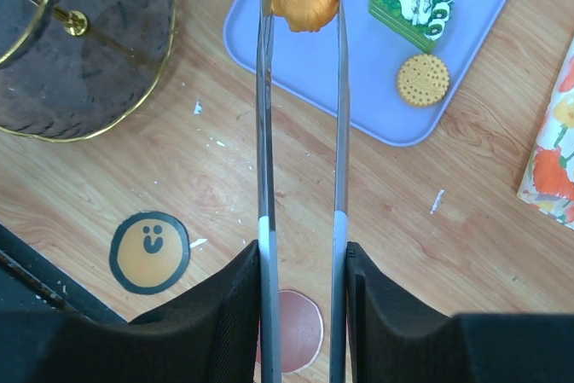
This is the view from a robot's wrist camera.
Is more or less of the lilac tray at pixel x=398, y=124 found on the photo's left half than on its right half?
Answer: Less.
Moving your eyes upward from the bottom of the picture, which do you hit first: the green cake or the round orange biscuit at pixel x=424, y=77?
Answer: The round orange biscuit.
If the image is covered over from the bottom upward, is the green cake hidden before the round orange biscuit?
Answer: No.
